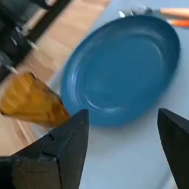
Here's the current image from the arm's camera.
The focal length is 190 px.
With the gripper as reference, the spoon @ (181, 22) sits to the right.
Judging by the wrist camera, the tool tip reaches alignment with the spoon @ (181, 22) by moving up.
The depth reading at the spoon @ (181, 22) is 36.3cm.
